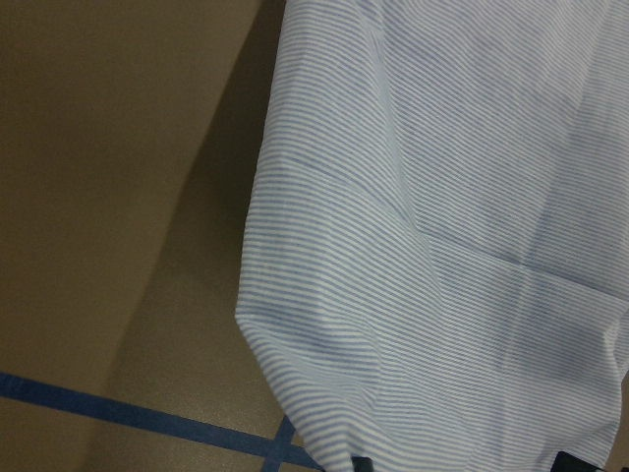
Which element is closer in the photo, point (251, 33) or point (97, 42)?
point (97, 42)

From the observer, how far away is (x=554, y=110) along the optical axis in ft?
0.912

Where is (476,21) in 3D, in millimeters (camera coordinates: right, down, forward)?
(88, -119, 250)

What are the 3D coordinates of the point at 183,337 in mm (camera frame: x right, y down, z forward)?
(-63, 47, 218)

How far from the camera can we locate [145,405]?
21.2 cm

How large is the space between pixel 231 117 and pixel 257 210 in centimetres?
6.0

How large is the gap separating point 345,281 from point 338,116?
67 millimetres

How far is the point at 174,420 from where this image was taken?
0.216 metres

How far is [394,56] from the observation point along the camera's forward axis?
23.2cm

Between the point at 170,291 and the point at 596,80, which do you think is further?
the point at 596,80

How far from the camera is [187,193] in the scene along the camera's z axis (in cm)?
21.1

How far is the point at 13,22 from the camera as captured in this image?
0.591 ft

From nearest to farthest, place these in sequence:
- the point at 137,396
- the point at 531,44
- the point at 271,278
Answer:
the point at 271,278 → the point at 137,396 → the point at 531,44

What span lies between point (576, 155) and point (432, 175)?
0.107 metres

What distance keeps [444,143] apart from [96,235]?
18.1 cm

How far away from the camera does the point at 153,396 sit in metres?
0.214

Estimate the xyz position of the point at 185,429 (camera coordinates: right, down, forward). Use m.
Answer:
(-0.062, 0.091, 0.218)

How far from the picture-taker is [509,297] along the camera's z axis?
273mm

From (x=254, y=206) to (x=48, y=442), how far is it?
137mm

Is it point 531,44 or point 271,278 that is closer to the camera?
point 271,278

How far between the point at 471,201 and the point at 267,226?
13.6 cm

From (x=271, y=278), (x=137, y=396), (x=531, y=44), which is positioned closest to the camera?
(x=271, y=278)

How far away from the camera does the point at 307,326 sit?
0.172 m
